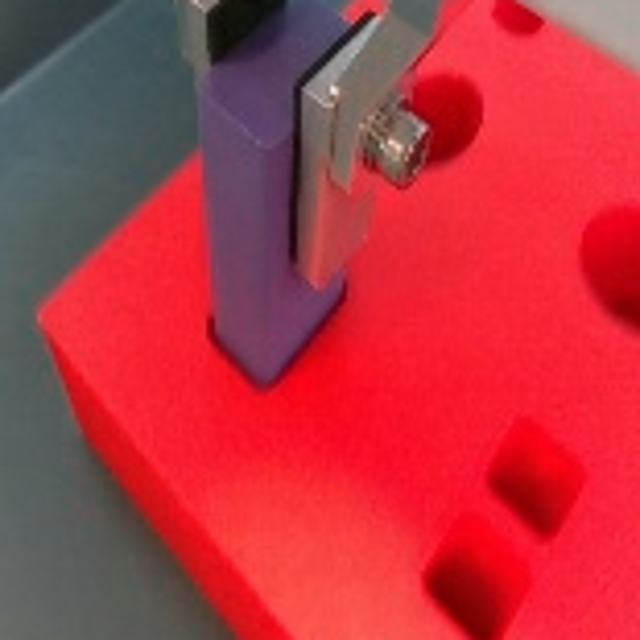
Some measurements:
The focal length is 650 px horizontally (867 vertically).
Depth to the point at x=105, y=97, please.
It's about 0.281 m away.

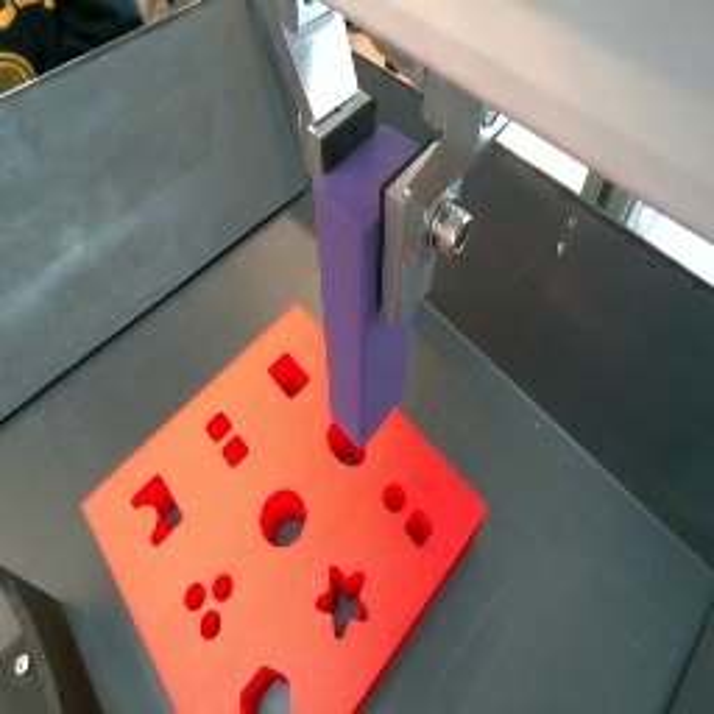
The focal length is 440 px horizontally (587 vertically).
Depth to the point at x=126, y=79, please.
It's about 0.459 m away.

